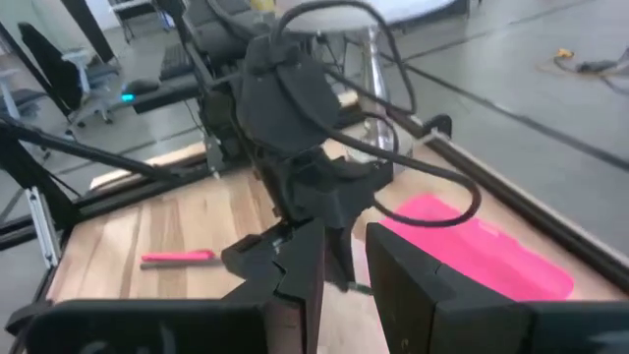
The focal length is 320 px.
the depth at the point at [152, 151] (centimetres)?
277.5
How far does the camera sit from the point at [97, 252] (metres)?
0.578
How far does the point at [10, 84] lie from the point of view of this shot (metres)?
3.299
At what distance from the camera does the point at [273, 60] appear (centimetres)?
20.5
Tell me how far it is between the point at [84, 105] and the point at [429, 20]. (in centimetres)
435.0
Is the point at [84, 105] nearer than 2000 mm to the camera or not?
No
